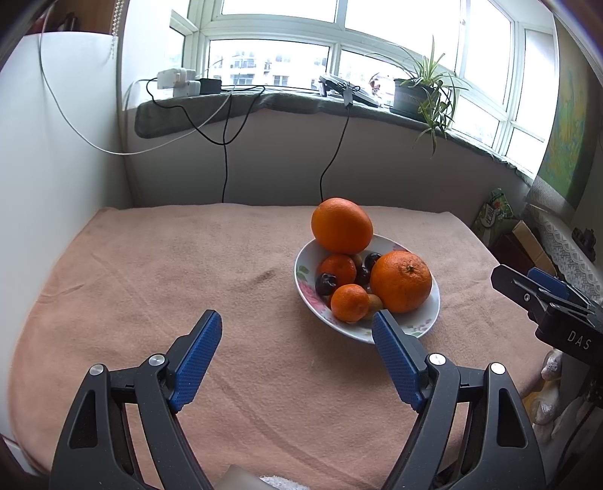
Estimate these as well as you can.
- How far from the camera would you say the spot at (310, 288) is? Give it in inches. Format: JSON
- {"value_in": 9.6}
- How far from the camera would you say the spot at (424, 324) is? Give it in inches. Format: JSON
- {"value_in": 8.2}
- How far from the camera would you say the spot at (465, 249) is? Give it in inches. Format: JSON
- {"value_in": 15.0}
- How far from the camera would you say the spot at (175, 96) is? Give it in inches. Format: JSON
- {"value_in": 16.1}
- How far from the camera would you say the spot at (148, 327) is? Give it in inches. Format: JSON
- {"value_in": 7.9}
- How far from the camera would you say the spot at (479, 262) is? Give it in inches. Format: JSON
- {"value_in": 13.9}
